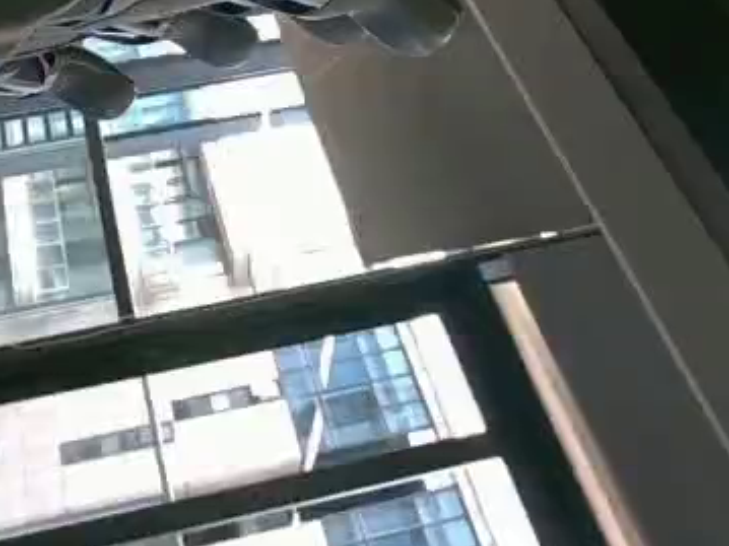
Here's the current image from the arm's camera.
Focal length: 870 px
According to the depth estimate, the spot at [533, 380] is 9 feet from the camera.
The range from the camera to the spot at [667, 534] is 8 feet.
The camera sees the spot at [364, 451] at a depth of 9 feet.
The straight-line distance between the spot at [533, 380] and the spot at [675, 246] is 2 feet.
